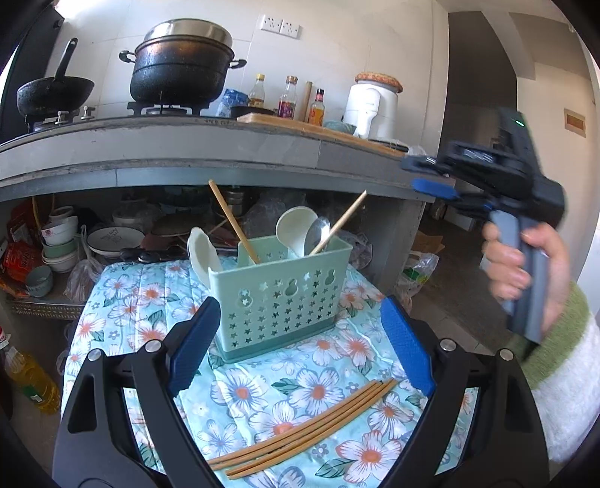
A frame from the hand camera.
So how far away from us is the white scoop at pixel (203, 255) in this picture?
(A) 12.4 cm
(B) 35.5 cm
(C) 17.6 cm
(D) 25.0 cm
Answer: (D)
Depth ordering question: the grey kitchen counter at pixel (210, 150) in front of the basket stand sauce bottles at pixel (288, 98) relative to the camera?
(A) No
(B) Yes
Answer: (B)
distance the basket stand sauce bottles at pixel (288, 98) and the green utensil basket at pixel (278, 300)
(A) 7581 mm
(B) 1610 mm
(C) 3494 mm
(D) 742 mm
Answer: (D)
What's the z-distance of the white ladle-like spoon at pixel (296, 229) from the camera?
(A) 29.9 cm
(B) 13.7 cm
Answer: (A)
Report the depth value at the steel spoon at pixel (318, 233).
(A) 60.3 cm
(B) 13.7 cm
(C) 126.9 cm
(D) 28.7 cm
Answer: (D)
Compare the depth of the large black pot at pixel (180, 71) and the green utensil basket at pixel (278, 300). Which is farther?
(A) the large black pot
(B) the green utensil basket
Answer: (A)
